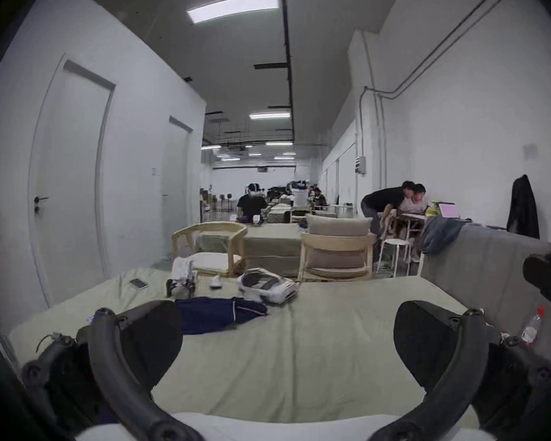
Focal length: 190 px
camera depth of point (148,109) ... 1.94 m
point (386,143) depth (from camera) ... 3.19 m
estimated depth of point (321,80) ... 5.28 m
more remote of point (285,365) and point (215,165) ... point (215,165)
point (291,307) depth from viewpoint ... 0.78 m
